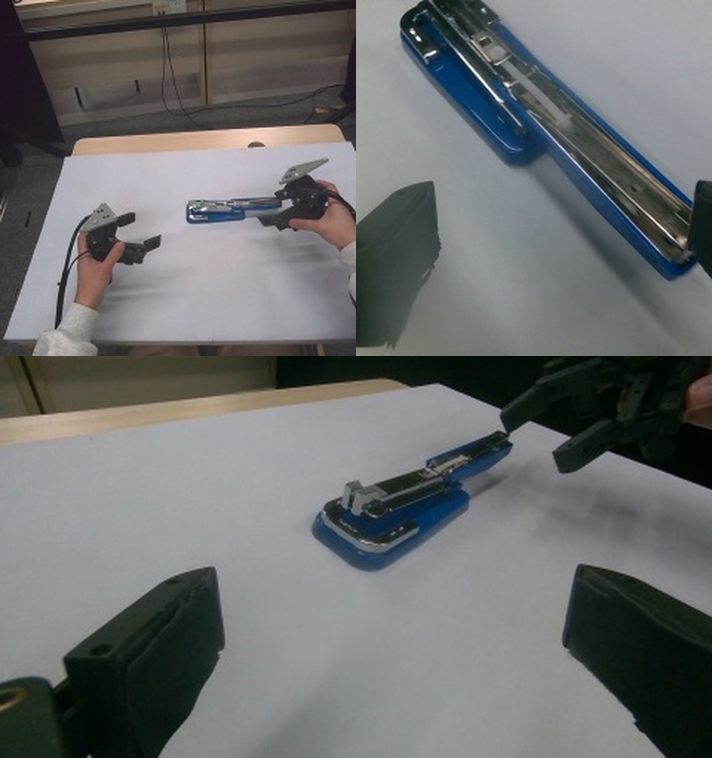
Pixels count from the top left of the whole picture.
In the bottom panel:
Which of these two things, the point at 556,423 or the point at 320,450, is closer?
the point at 320,450

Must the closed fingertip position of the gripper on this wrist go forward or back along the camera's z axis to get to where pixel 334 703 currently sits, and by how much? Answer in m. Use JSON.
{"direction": "forward", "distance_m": 0.041}

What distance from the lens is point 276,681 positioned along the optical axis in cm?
15.6

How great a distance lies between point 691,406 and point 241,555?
0.321 metres

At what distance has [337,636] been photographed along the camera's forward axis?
0.180m

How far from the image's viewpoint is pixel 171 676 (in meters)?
0.070

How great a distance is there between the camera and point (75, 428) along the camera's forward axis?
29.5 cm

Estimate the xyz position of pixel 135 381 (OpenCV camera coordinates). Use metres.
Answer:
(-0.846, -0.673, 1.384)

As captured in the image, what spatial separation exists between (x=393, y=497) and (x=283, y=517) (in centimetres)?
7.5

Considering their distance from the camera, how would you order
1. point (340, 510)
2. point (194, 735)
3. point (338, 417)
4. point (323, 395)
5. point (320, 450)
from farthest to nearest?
point (323, 395), point (338, 417), point (320, 450), point (340, 510), point (194, 735)

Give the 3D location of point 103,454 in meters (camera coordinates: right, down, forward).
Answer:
(-0.181, -0.074, 0.259)

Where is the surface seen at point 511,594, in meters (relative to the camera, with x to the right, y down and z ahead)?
(0.098, 0.024, 0.230)

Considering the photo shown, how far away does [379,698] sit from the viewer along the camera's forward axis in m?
0.159

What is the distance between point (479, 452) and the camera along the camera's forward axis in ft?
1.014

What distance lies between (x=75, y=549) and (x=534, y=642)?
0.253 meters

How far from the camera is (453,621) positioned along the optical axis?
203 millimetres

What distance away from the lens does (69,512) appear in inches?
8.22

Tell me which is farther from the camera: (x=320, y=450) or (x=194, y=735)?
(x=320, y=450)

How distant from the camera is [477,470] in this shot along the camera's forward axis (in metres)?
0.307

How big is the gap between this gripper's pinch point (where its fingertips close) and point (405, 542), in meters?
0.123

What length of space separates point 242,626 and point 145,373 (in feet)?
5.292

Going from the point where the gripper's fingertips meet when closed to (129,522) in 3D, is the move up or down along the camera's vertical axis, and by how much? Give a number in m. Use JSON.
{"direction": "up", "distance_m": 0.028}

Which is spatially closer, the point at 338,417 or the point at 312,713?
the point at 312,713

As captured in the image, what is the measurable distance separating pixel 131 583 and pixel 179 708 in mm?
133

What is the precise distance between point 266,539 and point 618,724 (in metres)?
0.209

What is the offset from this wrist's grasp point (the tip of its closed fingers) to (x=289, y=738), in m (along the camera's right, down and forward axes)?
(-0.035, 0.062, 0.026)

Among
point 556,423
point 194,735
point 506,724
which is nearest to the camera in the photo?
point 194,735
